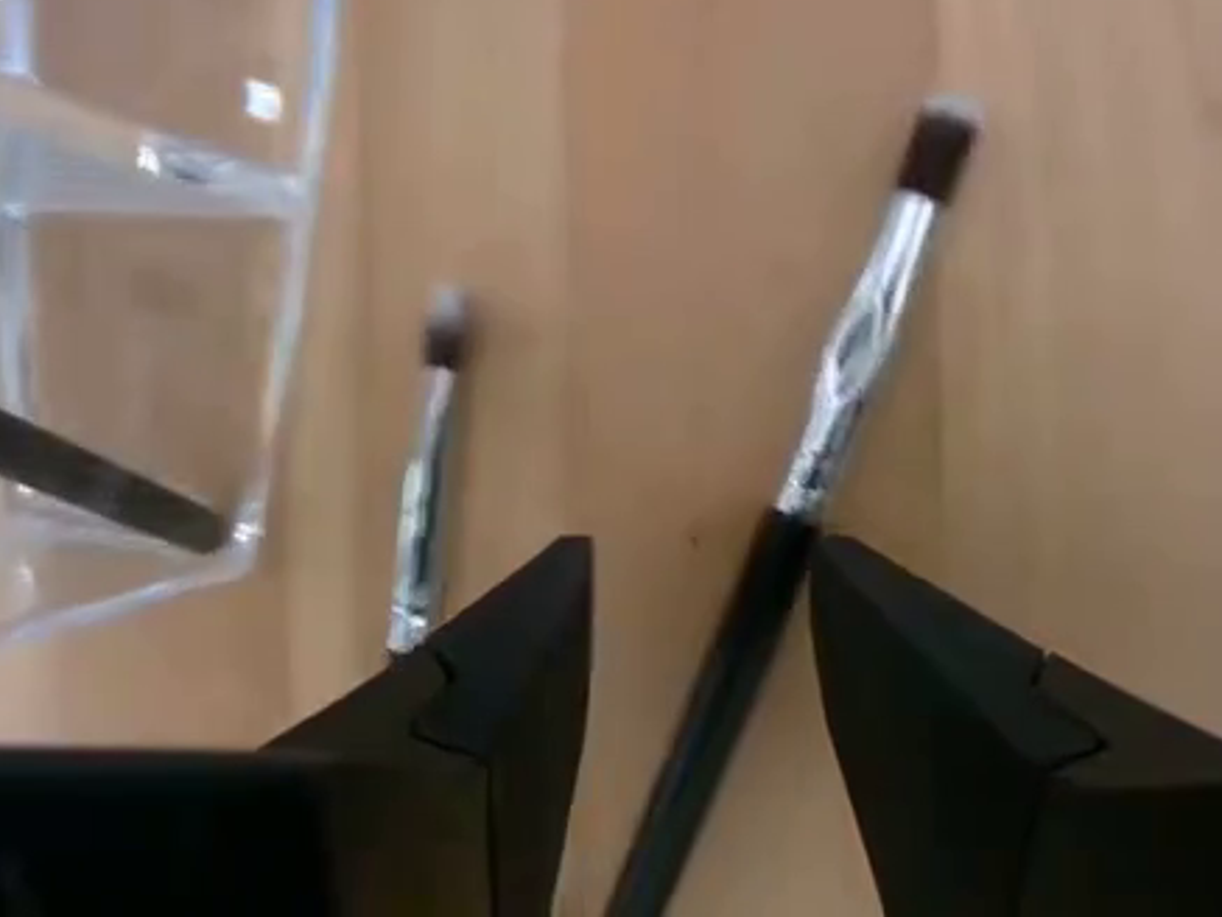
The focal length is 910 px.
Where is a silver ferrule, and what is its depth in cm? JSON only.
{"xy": [859, 345], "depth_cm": 10.9}
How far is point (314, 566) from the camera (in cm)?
13.2
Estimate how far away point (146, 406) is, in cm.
13.9
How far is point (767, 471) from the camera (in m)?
0.113
